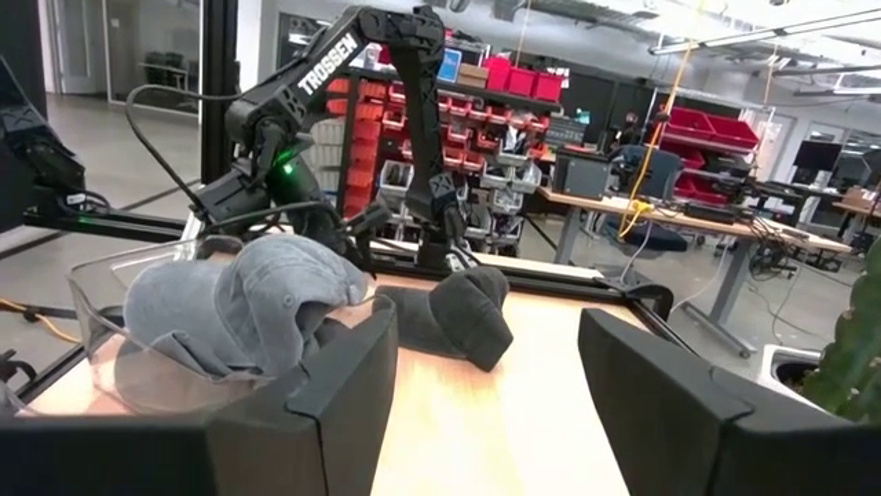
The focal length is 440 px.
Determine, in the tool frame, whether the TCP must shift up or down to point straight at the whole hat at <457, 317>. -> Down.
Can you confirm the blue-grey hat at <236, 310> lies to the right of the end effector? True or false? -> false
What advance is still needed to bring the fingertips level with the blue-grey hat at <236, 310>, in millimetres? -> Approximately 207 millimeters.
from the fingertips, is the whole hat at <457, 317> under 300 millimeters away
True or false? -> false
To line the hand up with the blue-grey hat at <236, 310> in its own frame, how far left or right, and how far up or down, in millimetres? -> 172 millimeters to the left, 107 millimeters down.
